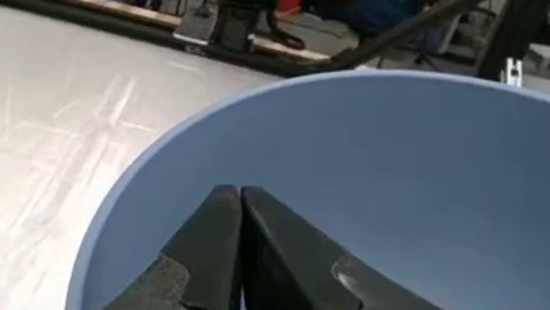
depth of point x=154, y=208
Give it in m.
0.107
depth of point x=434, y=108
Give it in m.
0.134
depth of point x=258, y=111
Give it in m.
0.122
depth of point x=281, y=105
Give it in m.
0.124
